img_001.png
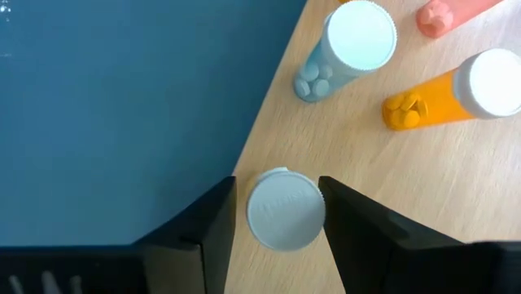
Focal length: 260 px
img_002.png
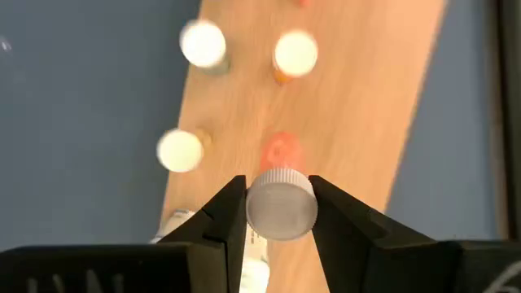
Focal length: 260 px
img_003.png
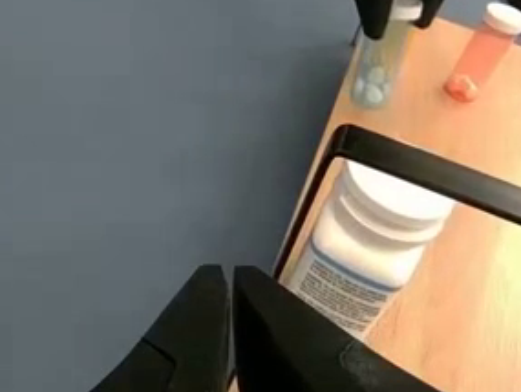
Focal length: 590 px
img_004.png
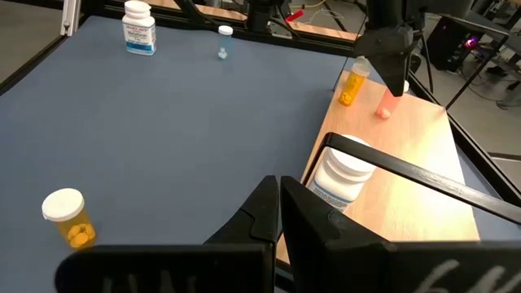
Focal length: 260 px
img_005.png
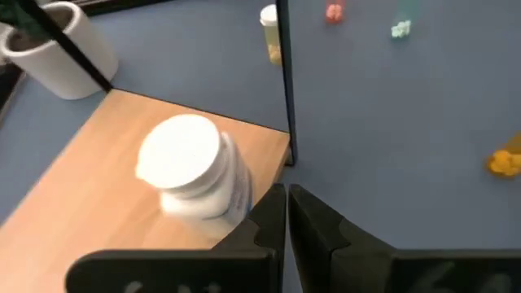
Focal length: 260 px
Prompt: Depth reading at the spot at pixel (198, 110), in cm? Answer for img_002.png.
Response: About 22.3 cm

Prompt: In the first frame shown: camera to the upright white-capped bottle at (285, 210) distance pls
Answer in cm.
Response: About 8.6 cm

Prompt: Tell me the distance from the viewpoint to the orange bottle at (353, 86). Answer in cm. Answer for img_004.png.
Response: About 39.0 cm

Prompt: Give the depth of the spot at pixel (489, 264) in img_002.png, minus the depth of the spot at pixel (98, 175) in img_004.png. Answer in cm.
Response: -26.1 cm

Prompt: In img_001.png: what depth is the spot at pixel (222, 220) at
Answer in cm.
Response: About 7.6 cm

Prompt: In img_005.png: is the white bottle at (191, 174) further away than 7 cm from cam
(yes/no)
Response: Yes

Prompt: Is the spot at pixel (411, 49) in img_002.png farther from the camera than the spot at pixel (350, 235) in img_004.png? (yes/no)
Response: Yes

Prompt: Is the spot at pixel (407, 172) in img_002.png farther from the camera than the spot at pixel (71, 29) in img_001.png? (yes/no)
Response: Yes

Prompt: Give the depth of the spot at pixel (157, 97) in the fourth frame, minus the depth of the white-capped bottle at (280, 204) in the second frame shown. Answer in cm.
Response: 32.3 cm

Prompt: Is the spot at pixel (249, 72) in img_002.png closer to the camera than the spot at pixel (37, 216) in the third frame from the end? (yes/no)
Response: Yes

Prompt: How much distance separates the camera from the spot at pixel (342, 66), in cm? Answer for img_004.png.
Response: About 60.8 cm

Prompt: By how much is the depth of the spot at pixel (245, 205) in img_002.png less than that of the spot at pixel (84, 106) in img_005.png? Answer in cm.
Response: 24.7 cm

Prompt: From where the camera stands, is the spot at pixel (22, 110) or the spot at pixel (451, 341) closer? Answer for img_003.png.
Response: The spot at pixel (451, 341)

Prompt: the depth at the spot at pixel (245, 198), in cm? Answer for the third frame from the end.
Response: About 36.6 cm

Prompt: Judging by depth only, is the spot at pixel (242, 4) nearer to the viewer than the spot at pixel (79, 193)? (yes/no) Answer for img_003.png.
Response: No

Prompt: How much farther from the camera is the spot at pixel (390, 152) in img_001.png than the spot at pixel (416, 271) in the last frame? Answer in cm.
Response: 12.0 cm

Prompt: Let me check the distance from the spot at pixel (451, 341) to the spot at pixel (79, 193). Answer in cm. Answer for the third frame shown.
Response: About 20.8 cm

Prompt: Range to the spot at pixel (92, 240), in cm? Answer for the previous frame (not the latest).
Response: About 24.4 cm

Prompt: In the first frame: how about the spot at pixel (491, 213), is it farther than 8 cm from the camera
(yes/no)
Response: Yes

